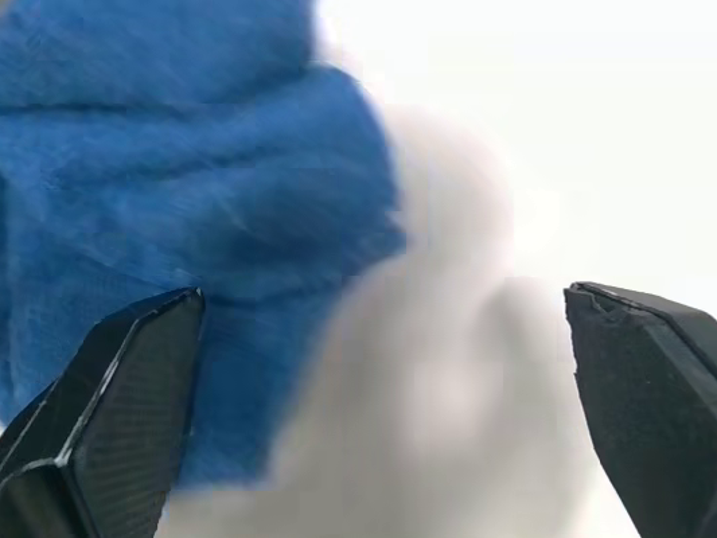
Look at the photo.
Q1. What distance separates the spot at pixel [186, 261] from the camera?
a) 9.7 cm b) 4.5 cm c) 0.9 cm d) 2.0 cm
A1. a) 9.7 cm

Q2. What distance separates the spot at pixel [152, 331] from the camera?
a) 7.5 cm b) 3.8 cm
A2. a) 7.5 cm

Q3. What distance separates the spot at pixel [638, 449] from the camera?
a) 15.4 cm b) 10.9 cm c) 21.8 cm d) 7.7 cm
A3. d) 7.7 cm

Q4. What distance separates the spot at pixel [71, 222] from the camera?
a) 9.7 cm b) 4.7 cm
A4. a) 9.7 cm

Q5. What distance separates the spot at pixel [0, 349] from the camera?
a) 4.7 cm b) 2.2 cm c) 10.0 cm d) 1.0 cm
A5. c) 10.0 cm

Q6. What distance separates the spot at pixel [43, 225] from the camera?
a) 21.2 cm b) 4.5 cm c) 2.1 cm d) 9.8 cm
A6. d) 9.8 cm

